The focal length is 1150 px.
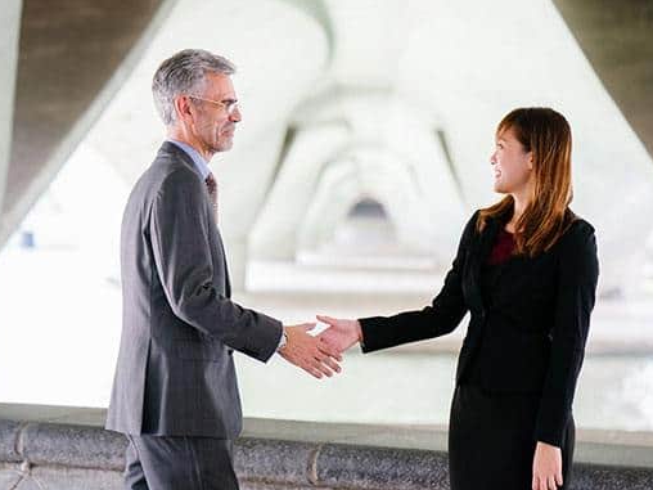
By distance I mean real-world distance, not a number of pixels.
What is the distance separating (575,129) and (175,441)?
1390 centimetres

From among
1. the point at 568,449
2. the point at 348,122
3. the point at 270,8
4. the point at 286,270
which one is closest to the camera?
the point at 568,449

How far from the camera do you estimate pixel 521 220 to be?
8.44ft

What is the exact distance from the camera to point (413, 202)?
137 feet

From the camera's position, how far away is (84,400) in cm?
1173

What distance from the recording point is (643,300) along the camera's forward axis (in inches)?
899

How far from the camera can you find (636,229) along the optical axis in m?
21.6

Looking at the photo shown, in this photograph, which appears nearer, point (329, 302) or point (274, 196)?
point (329, 302)

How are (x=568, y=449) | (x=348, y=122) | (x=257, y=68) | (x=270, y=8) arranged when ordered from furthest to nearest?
(x=348, y=122), (x=257, y=68), (x=270, y=8), (x=568, y=449)

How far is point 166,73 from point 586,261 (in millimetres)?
1067

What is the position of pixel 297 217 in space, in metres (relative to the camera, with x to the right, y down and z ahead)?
(-0.98, -0.91, 38.96)

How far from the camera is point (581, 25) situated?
465 inches

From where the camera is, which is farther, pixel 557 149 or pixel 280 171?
pixel 280 171

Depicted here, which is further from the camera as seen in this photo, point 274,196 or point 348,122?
point 274,196

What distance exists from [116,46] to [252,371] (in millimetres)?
4515

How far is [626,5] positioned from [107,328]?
946 cm

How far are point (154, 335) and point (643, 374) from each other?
13988 mm

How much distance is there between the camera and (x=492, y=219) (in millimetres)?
2681

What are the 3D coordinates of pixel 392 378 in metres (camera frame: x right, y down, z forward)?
(0.84, 1.69, 14.50)

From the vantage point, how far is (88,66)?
11.6m

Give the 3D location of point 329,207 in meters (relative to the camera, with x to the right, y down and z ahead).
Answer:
(0.15, -1.70, 52.46)

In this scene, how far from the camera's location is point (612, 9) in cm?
1159

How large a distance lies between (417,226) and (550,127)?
4330 centimetres
